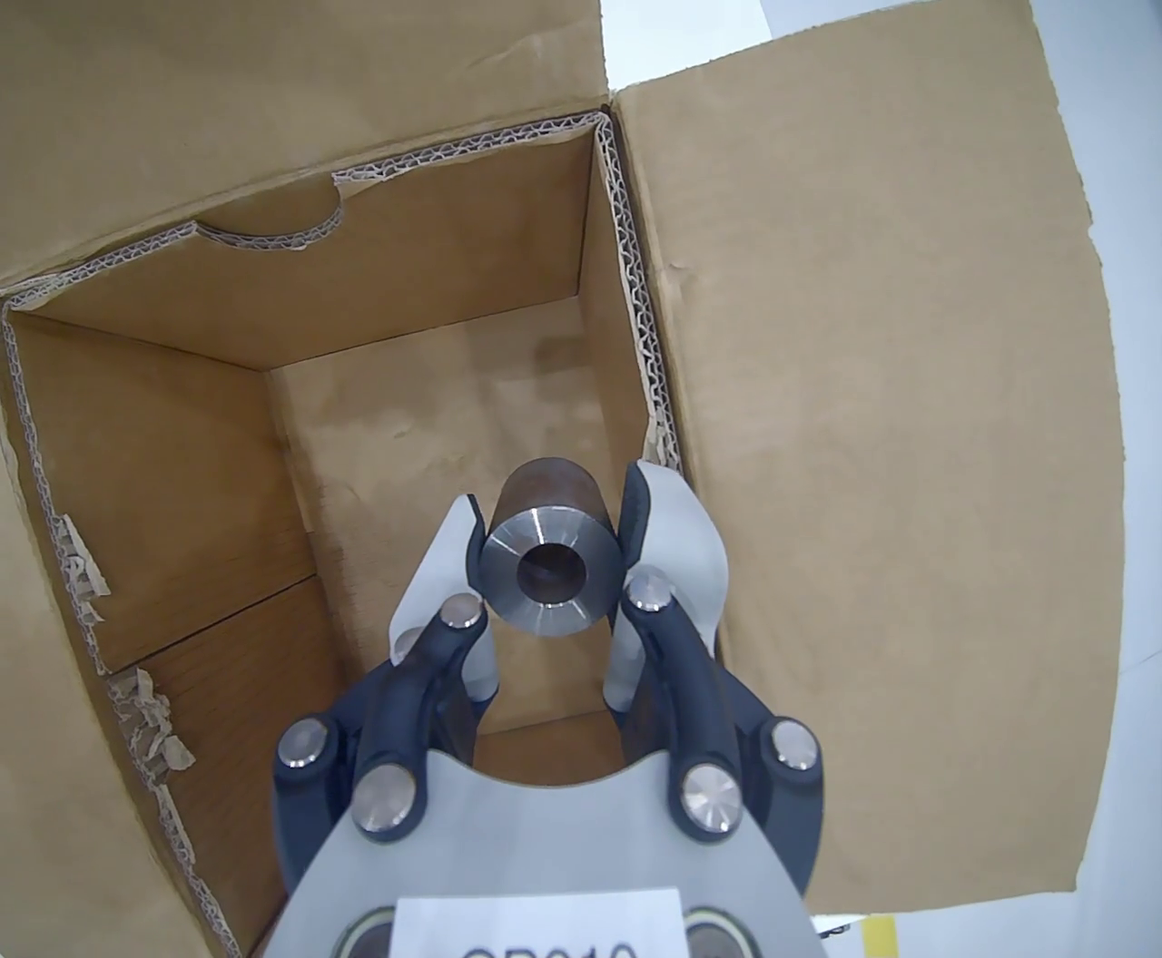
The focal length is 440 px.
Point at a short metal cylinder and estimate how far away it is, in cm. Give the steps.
Pixel: (549, 558)
Endpoints: (483, 547), (619, 547)
Apparent size = 619 − 483 = 136 px
True size ≈ 3.2 cm
Distance from the camera = focal length × true size / apparent size = 440 × 3.2 / 136 = 10.4 cm
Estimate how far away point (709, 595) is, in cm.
9.6
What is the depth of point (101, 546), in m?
0.168
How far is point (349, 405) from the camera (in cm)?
29.5
